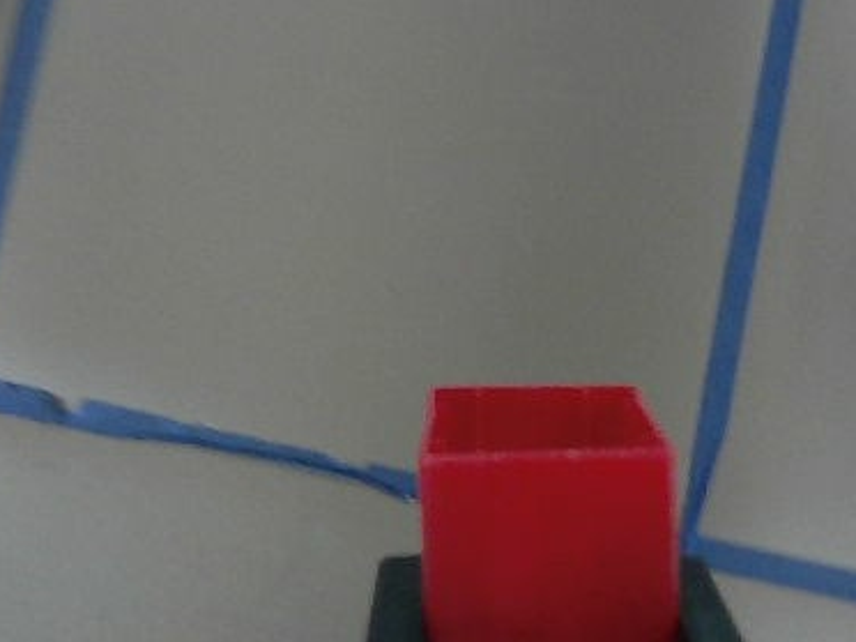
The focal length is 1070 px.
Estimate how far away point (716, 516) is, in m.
0.373
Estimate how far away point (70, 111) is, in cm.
37.8
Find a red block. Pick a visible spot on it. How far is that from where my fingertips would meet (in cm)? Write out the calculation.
Where the fingertips would meet: pixel (541, 622), depth ≈ 16.0 cm
Red block: pixel (546, 479), depth ≈ 13.6 cm
Forward = object depth − fingertip depth = 13.6 − 16.0 = -2.4 cm
Right of the fingertips ≈ -0.1 cm
Down from the fingertips ≈ -2.7 cm
Total distance = √(forward² + right² + down²) = √((-2.4)² + (-0.1)² + (-2.7)²) = 3.6 cm
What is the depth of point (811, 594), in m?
0.371
